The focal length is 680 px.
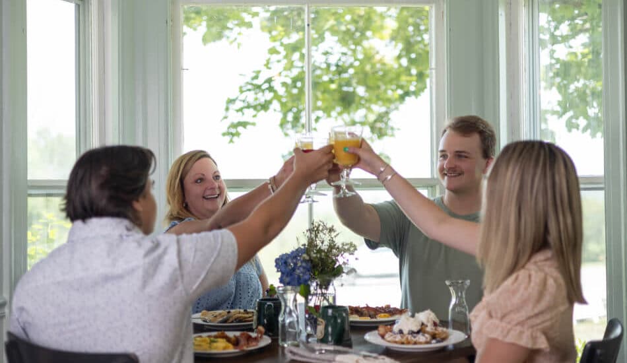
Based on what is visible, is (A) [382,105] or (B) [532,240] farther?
(A) [382,105]

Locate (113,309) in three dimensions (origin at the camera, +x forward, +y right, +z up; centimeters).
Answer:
(139, -41, -26)

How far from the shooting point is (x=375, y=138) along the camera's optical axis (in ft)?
12.6

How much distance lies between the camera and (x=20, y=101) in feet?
9.62

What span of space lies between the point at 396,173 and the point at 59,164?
1.88m

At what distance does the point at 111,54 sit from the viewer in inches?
141

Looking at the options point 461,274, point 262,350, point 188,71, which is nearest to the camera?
point 262,350

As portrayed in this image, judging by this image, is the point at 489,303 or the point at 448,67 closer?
the point at 489,303

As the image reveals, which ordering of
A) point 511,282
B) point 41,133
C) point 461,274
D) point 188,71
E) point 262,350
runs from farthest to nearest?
point 188,71 → point 41,133 → point 461,274 → point 262,350 → point 511,282

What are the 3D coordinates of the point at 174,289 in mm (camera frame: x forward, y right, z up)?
(1415, -288, -223)

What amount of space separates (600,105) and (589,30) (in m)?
0.36

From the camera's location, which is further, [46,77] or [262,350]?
[46,77]

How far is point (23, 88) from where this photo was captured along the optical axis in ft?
9.68

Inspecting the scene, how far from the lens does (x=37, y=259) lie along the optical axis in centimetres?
311

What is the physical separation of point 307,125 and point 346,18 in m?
0.65

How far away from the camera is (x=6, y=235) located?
2742 millimetres

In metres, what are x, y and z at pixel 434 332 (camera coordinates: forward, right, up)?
(2.03, 0.36, -0.45)

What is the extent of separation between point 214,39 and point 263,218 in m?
2.36

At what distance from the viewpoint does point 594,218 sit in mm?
2955

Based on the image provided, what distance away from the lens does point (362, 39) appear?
12.7 feet

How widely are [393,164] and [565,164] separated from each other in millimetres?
2266

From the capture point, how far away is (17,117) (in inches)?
114

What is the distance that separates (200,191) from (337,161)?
3.19 ft
